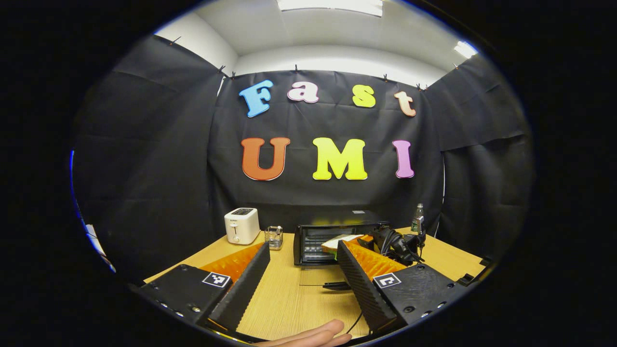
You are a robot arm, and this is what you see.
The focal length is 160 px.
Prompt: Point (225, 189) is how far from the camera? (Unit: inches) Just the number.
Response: 35.4

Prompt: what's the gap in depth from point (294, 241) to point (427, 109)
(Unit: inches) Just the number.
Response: 19.0

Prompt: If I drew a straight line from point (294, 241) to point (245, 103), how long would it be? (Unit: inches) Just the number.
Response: 41.0

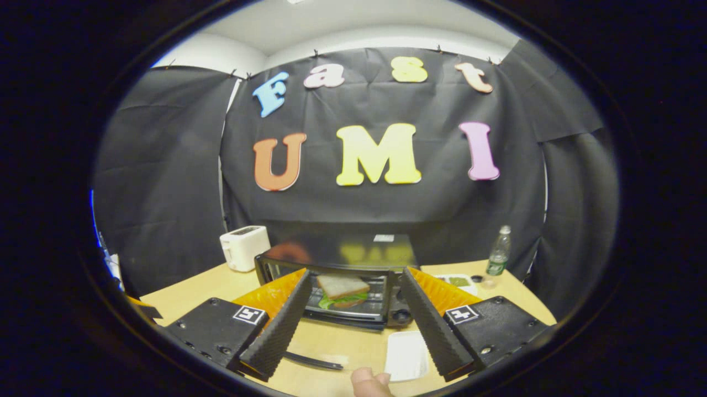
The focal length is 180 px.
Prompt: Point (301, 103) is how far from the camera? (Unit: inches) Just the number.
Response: 29.3

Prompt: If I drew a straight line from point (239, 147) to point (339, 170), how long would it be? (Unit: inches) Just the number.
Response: 24.0

